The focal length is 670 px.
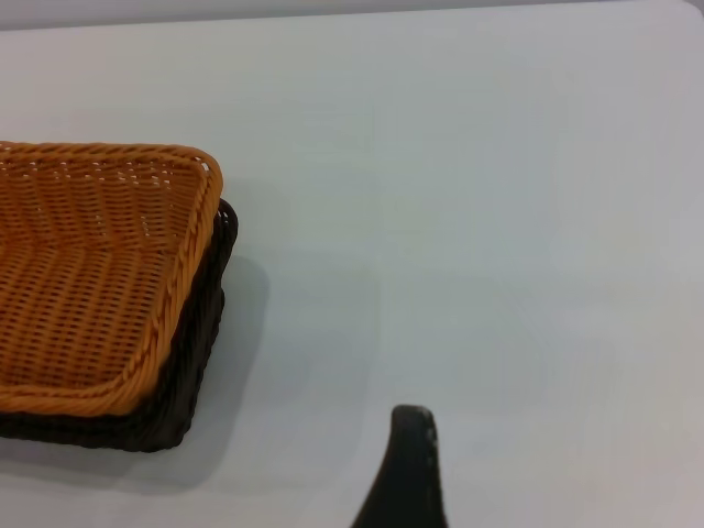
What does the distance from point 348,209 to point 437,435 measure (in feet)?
0.731

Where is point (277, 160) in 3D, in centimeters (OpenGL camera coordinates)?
(-6.6, 10.7, -64.9)

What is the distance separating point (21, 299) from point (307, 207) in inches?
9.75

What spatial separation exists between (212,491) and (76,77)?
19.50 inches

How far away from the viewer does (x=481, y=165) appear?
0.626 m

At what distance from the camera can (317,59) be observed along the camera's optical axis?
72.5cm

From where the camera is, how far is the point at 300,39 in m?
0.747

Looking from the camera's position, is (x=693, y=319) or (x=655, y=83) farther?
(x=655, y=83)

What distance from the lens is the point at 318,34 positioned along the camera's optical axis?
0.749 m

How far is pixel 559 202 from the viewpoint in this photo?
23.39 inches

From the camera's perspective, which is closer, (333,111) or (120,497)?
(120,497)

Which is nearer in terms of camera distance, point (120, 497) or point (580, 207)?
point (120, 497)

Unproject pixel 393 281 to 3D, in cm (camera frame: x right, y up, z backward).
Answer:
(4.0, -0.9, -56.3)

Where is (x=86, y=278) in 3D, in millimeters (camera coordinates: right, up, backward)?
(-205, -7, -532)

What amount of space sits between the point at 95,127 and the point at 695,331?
0.588 m

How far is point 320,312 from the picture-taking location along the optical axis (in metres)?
0.551

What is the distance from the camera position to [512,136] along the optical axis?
0.643 metres

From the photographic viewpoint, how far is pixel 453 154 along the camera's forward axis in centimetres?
63.6

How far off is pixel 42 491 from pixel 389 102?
1.525 ft

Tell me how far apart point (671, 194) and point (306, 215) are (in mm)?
321

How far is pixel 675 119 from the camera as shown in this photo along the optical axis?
63.8 centimetres
